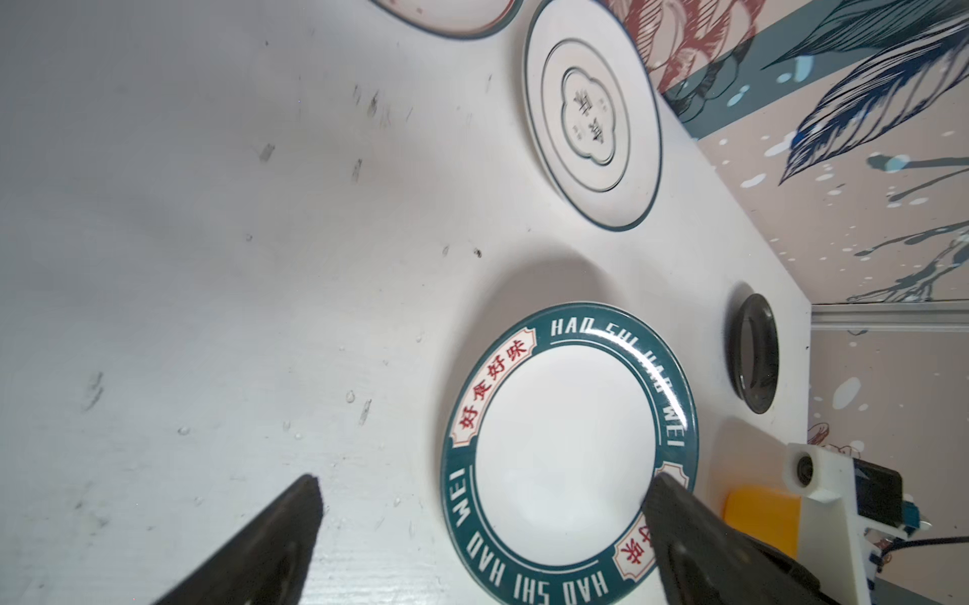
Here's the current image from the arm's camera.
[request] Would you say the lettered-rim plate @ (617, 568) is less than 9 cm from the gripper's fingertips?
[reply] No
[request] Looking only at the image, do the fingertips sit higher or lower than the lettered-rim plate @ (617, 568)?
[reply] Higher
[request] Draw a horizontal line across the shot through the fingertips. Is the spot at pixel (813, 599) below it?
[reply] Yes
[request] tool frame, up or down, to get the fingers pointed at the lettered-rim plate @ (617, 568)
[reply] Down
